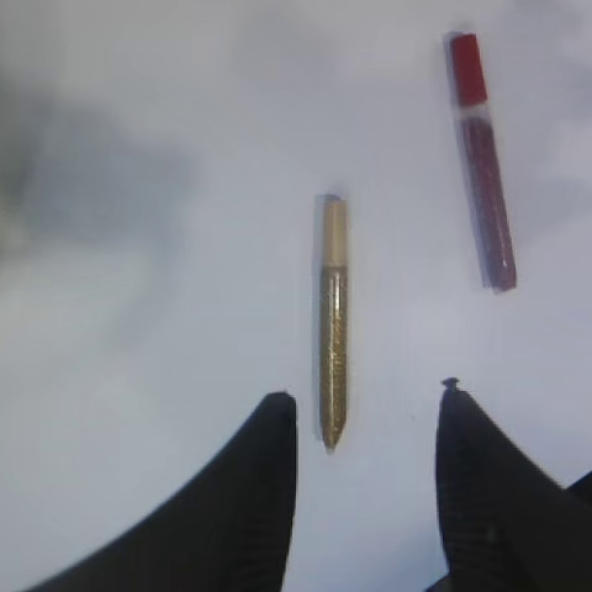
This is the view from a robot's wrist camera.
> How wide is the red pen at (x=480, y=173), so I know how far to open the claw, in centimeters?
1.5 centimeters
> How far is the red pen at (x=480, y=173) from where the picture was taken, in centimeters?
30.4 centimeters
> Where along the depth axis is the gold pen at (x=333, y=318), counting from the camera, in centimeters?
30.1 centimeters
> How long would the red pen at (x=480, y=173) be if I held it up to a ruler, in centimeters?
12.7 centimeters
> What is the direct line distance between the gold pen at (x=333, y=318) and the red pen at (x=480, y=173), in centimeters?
10.3 centimeters
